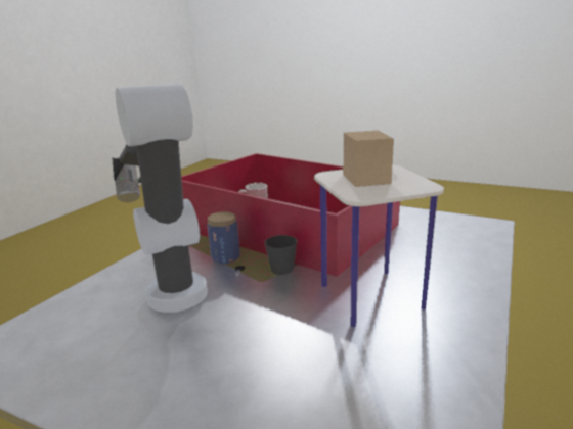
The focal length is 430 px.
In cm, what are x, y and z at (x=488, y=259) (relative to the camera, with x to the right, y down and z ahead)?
(55.5, 12.5, 112.7)

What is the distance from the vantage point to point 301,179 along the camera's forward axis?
1560mm

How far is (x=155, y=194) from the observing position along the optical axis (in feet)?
2.88

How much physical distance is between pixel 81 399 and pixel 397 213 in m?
0.98

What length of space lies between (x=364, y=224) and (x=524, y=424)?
0.97 metres

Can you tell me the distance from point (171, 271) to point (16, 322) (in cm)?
35.1

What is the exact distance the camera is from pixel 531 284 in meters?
2.24

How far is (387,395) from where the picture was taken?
70.6 cm

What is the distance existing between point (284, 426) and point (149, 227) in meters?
0.48

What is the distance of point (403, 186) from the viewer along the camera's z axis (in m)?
0.85

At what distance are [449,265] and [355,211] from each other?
467 mm

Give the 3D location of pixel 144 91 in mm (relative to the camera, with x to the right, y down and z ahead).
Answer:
(-250, -219, 787)

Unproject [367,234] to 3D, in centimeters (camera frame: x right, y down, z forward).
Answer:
(23.2, 5.7, 119.2)

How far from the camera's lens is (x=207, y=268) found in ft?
3.83

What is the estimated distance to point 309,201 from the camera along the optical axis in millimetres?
1570

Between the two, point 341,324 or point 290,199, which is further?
point 290,199

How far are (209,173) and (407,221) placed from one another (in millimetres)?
692

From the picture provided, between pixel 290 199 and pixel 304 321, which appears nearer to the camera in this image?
pixel 304 321

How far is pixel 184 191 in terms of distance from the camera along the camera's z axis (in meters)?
1.35

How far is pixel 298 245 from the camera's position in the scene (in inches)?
44.65
